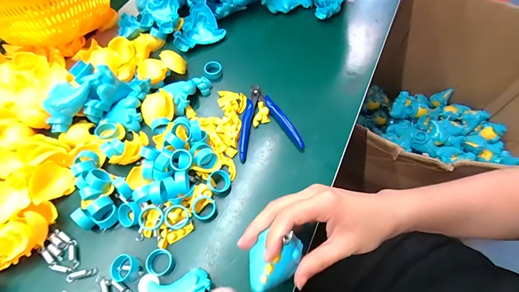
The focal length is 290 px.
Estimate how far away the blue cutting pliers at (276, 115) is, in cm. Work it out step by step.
Edges: (251, 86), (302, 151)
True size parallel to the image plane: about 10.9 cm
Size in the image = sqrt((302 - 251)^2 + (151 - 86)^2) = 83 px
Depth = focal length * true size / size in the image = 290 * 10.9 / 83 = 38.1 cm
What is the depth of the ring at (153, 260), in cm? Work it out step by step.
Edges: (145, 263), (174, 263)
True size parallel to the image plane: about 3.0 cm
Size in the image = 174 - 145 = 29 px
Depth = focal length * true size / size in the image = 290 * 3.0 / 29 = 30.0 cm
